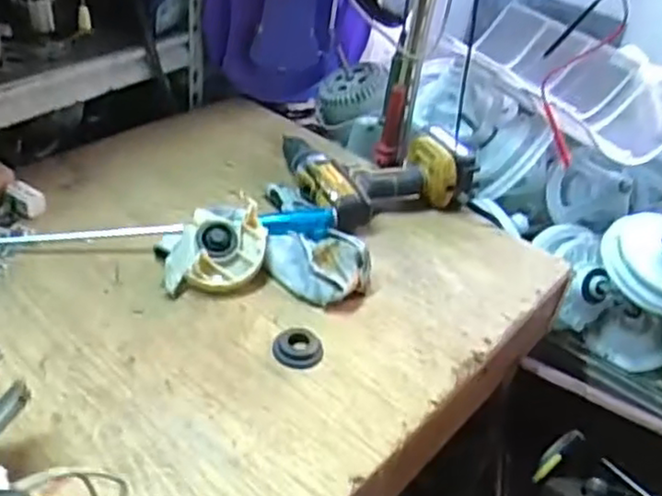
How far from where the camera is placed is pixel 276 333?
0.693m

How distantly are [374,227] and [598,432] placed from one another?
373mm

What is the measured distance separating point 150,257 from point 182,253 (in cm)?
5.4

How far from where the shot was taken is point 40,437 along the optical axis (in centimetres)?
57.2

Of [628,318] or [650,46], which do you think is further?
[650,46]

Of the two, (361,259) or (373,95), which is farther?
(373,95)

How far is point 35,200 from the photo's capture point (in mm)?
798

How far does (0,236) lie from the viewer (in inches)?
29.63

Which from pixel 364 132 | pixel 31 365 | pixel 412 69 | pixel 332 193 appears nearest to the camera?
pixel 31 365

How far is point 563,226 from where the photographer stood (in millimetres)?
942

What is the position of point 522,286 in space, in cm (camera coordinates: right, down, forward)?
(21.6, 4.4, 79.1)

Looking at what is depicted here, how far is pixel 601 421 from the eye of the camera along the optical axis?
0.852 meters

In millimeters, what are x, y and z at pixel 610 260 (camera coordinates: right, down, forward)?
(354, 16, 887)

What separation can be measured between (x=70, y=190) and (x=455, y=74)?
0.577m

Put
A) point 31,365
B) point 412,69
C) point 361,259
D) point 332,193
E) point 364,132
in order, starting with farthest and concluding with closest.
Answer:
point 364,132 > point 412,69 > point 332,193 > point 361,259 > point 31,365

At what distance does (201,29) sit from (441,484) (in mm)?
728

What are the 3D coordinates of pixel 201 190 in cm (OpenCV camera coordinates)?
(-16.6, -7.3, 89.1)

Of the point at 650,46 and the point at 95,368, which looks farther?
the point at 650,46

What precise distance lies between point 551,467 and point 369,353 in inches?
12.43

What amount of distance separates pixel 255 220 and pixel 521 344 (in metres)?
0.336

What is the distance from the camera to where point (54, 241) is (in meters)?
0.765

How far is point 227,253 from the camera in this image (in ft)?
2.416

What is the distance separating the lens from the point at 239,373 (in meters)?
0.655
